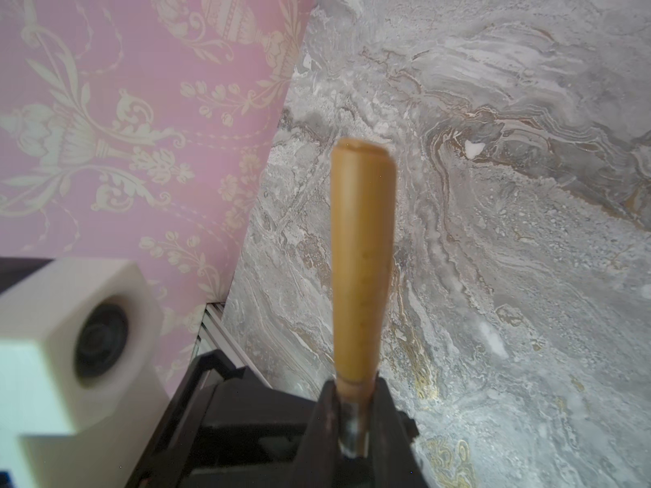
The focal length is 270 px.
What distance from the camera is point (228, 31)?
497mm

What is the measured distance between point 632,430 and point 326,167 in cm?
40.3

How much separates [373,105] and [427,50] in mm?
88

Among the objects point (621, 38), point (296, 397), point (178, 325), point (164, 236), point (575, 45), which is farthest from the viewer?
point (178, 325)

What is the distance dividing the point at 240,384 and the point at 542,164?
284 millimetres

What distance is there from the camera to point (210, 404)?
12.1 centimetres

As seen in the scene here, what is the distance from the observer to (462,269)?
0.876 ft

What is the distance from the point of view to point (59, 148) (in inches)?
16.51

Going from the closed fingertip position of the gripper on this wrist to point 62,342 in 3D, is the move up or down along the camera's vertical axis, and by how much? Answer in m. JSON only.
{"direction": "up", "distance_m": 0.029}

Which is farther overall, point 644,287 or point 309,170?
point 309,170

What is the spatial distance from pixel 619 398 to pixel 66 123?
67.1cm

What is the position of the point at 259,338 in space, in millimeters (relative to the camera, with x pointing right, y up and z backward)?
(-109, -152, -487)

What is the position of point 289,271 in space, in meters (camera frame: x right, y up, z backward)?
(-0.055, -0.042, -0.455)

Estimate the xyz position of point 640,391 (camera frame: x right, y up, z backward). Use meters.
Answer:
(0.222, -0.098, -0.173)

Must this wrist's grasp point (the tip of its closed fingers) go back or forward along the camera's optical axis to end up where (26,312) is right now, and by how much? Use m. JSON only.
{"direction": "back", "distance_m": 0.029}

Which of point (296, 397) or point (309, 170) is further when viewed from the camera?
point (309, 170)

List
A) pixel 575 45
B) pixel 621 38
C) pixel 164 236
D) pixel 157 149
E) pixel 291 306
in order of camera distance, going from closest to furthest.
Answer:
pixel 621 38 < pixel 575 45 < pixel 291 306 < pixel 157 149 < pixel 164 236

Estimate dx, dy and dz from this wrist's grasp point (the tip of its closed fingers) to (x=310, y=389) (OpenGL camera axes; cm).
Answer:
(-2.7, -14.3, -29.8)

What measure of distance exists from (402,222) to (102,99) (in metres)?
0.462

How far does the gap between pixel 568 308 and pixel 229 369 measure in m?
0.254

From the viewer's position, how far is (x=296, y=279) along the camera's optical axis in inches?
17.38

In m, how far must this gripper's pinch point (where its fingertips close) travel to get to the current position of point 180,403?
0.084

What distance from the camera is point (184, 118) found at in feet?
1.641

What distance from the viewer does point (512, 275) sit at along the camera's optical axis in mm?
235

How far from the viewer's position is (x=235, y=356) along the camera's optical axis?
21.07 inches

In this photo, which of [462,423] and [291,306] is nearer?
[462,423]

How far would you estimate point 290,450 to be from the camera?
120 mm
